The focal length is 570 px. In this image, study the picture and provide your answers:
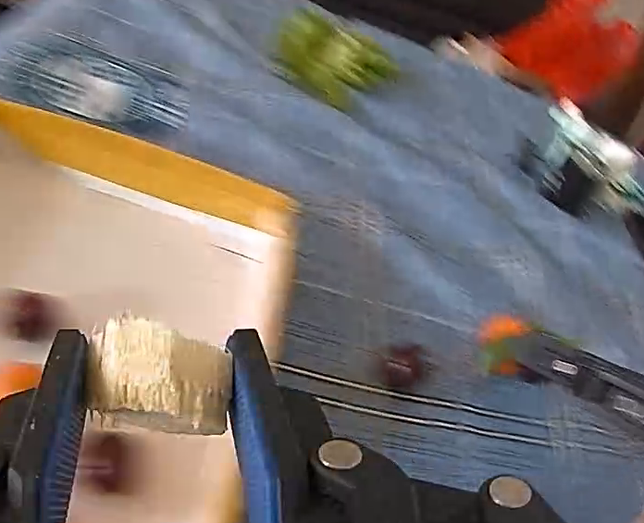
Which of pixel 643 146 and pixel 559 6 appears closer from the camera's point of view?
pixel 559 6

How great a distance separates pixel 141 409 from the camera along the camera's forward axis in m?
0.10

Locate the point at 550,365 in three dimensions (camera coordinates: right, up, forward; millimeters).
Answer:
(119, -54, 273)

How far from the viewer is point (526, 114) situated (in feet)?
2.39

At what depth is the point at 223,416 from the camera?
11.3 cm

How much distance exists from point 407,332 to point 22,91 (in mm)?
344

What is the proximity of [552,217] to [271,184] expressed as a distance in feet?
0.95

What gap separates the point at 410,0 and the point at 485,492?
160.3 cm

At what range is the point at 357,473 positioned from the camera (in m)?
0.08

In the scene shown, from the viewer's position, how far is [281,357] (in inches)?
12.52

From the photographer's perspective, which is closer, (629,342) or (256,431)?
(256,431)

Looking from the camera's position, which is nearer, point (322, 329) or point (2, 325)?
point (2, 325)

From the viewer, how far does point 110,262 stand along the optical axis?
31.3 centimetres

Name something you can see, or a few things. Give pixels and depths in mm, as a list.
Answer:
- yellow-rimmed white tray (152, 168): 347 mm

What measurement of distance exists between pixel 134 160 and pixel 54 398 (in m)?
0.28

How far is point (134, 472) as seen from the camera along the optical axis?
232 mm

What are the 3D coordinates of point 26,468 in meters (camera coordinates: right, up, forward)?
(-0.041, -0.032, 0.072)

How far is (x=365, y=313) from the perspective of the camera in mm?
368
